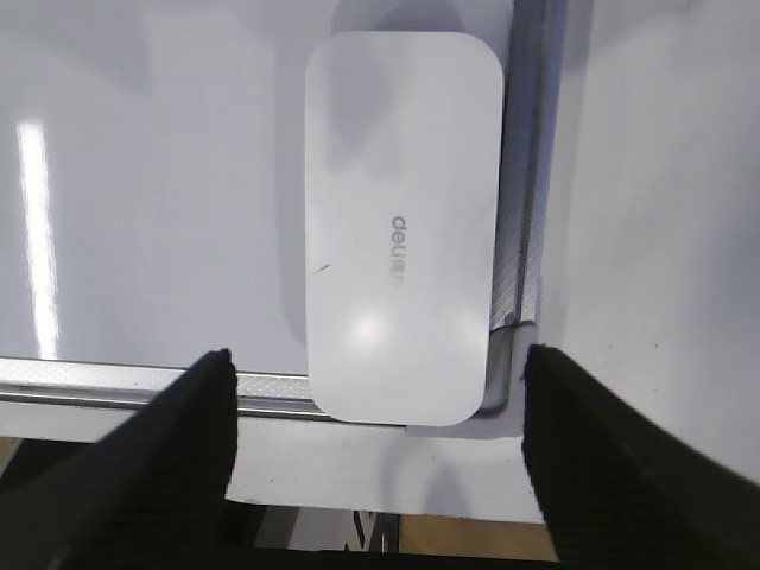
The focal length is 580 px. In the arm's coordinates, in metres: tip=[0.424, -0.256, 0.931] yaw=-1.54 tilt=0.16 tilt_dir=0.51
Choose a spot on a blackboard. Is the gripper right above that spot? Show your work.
Blackboard: pixel (143, 178)
Where the gripper would land: (389, 280)
Offset right in the image ≈ -0.096 m
Offset up in the image ≈ 0.025 m
Image right, in the arm's axes = (cos(yaw), sin(yaw)) = (cos(-1.54), sin(-1.54)) = (0.031, -1.000)
Image up, in the arm's axes = (-sin(yaw), cos(yaw)) = (1.000, 0.031)
Move = offset right × image right + offset up × image up = -0.096 × (0.031, -1.000) + 0.025 × (1.000, 0.031) = (0.022, 0.097) m
New position = tip + move = (0.424, -0.256) + (0.022, 0.097) = (0.446, -0.159) m
Distance to move = √(0.022² + 0.097²) = 0.099 m
Lined up (within 0.02 m)? 0.099 ≥ 0.02, so no
